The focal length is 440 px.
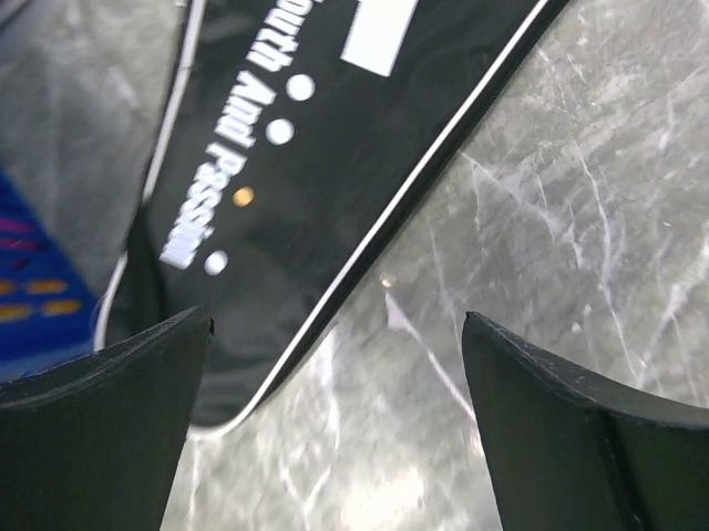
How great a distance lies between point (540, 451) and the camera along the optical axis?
87 millimetres

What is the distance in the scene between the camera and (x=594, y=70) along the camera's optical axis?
0.217 m

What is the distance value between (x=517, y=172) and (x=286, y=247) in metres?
0.126

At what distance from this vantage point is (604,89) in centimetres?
21.6

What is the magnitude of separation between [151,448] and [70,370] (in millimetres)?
30

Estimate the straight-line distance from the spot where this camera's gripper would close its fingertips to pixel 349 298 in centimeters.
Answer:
9.1

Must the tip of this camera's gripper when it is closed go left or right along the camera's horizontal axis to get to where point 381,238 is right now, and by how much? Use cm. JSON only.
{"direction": "right", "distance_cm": 2.1}

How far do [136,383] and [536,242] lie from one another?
193 mm

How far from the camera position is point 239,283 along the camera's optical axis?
0.759 ft

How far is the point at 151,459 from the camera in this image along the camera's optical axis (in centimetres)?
10.7

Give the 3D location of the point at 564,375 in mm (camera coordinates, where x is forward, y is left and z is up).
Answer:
(90, -44, -22)

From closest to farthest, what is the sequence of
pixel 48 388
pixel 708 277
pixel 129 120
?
pixel 48 388 → pixel 708 277 → pixel 129 120

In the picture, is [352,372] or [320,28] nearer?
[320,28]

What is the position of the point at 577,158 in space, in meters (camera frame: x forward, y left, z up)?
(0.218, -0.114, 0.056)

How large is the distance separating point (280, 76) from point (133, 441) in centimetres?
18.2

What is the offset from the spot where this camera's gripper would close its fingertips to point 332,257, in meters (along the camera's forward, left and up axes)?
(0.074, 0.004, 0.023)

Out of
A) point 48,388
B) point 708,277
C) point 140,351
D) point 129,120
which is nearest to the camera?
point 48,388

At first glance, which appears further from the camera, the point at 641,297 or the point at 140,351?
the point at 641,297

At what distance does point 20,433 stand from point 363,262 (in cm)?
17.6

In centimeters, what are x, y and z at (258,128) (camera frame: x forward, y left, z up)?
(22.2, 4.8, 7.2)

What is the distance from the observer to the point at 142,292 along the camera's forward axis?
0.775 ft

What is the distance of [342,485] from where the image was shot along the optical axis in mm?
241

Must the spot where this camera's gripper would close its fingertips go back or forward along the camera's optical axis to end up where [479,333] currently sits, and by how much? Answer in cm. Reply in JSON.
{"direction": "back", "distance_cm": 2.1}

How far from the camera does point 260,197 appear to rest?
0.745 feet

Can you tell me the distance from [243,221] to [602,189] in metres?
0.184

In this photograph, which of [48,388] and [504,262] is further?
[504,262]

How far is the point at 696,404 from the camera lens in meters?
0.208
